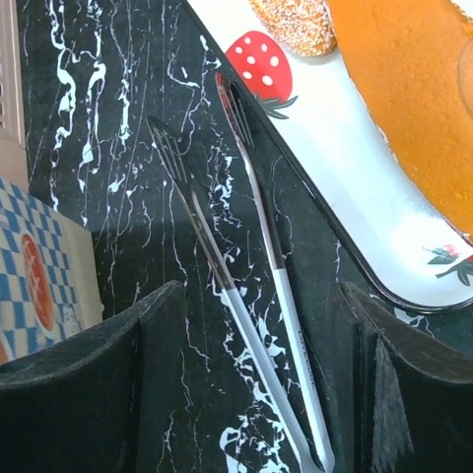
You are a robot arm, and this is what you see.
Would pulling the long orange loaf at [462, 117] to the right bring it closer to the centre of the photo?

No

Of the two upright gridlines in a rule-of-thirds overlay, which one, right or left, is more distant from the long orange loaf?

Left

